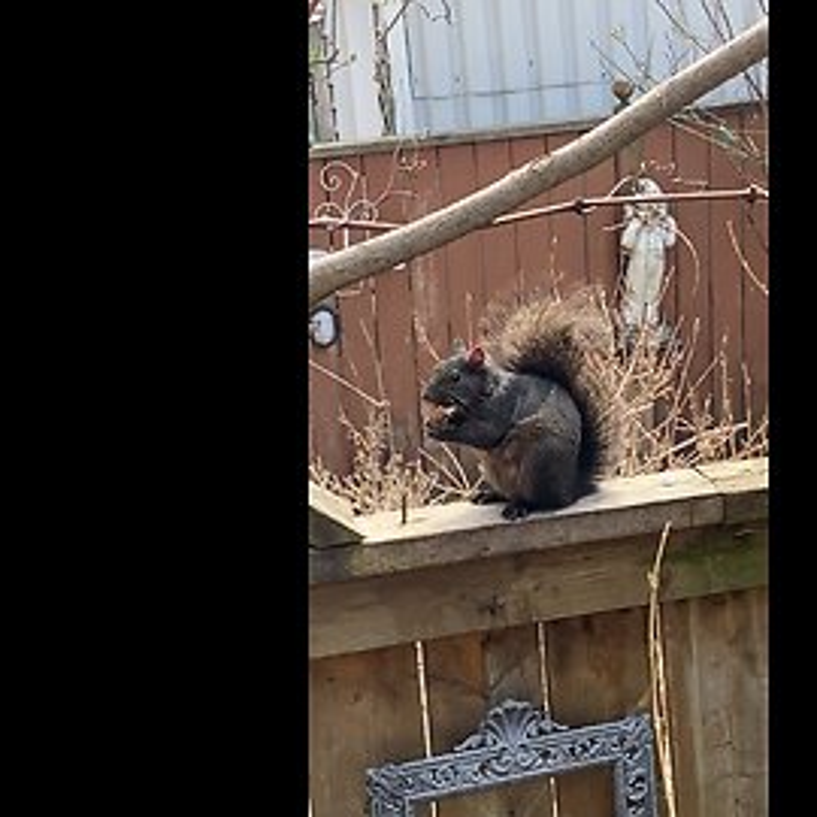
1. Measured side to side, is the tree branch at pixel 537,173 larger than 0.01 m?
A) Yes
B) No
A)
